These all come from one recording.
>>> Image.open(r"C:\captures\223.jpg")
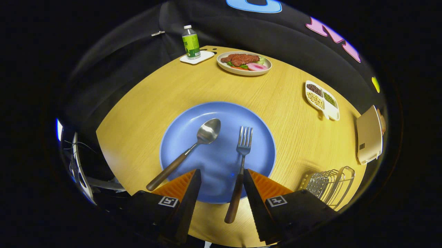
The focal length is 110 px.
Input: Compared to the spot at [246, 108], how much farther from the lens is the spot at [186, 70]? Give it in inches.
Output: About 5.3 inches
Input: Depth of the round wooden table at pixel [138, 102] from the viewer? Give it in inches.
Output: About 10.8 inches
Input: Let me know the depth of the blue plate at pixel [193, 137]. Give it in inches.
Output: About 8.1 inches
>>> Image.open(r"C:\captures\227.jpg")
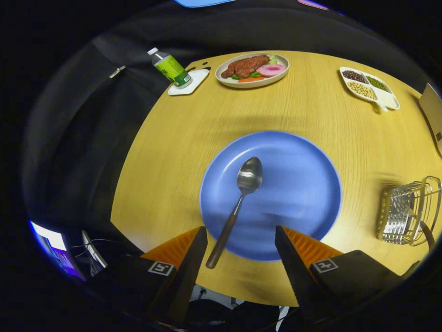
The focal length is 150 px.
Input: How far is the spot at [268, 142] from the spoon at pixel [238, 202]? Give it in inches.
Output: About 4.5 inches
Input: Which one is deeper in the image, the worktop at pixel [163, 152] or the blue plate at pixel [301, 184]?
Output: The worktop
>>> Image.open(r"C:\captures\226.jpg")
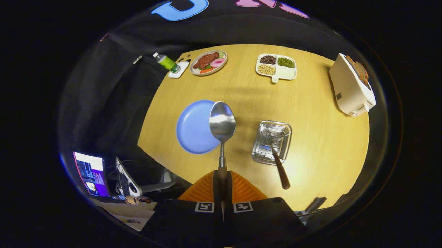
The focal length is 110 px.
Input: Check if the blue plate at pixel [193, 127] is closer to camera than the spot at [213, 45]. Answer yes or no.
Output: Yes
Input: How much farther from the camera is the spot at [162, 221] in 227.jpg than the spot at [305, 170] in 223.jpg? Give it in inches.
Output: 3.8 inches
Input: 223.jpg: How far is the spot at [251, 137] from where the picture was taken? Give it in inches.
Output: About 8.0 inches
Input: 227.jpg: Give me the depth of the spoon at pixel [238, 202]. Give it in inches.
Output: About 8.3 inches
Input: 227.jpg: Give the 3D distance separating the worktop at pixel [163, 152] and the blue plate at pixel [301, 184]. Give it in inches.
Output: About 11.4 inches
